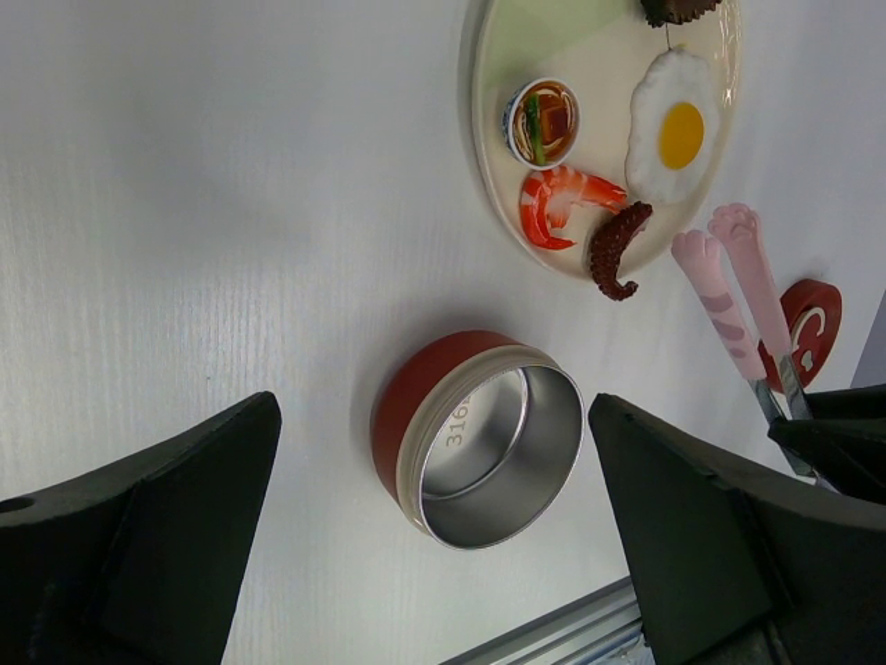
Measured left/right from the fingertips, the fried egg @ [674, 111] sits 5.5 in right.
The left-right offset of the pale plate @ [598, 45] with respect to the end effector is 3.3 in right.
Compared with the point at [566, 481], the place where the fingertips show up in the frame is higher.
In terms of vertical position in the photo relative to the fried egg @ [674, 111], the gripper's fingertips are further down.
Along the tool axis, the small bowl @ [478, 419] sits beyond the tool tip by 3.7 in.
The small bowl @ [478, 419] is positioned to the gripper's right.
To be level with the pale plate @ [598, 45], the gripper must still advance 8.9 in.
